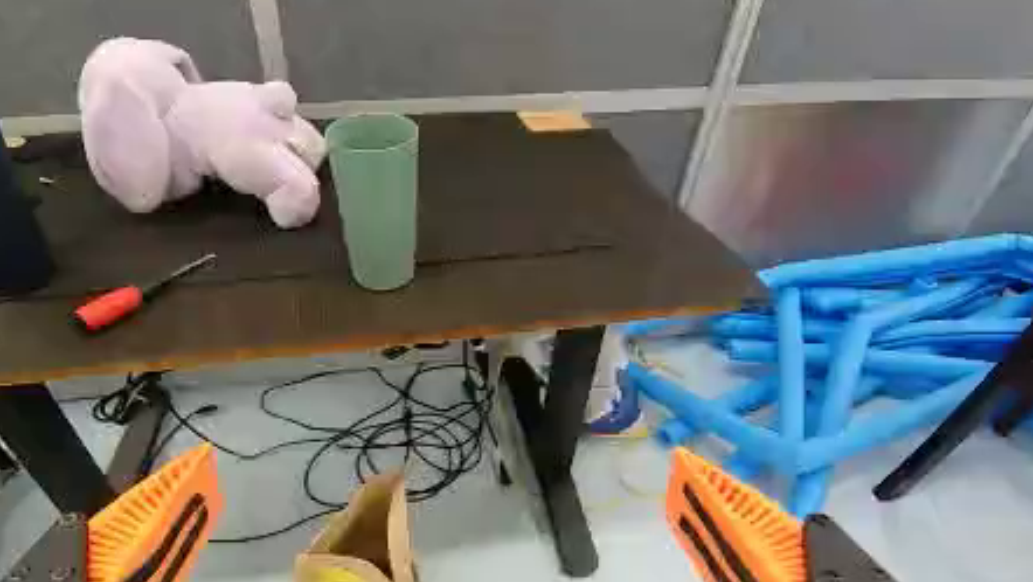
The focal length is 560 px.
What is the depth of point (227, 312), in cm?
57.8
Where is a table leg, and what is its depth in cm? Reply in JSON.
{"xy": [26, 417], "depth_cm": 79.2}
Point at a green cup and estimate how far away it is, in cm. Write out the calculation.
Location: (368, 218)
Opposite edges: (371, 115), (371, 288)
Span in pixels = 288 - 115 = 173 px
Physical span ≈ 17.1 cm
Distance from the camera = focal length * physical span / span in pixels = 560 * 17.1 / 173 = 55.4 cm
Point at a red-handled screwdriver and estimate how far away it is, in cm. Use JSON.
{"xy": [120, 302], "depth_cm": 55.5}
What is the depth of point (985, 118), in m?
1.267
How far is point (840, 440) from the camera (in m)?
1.082
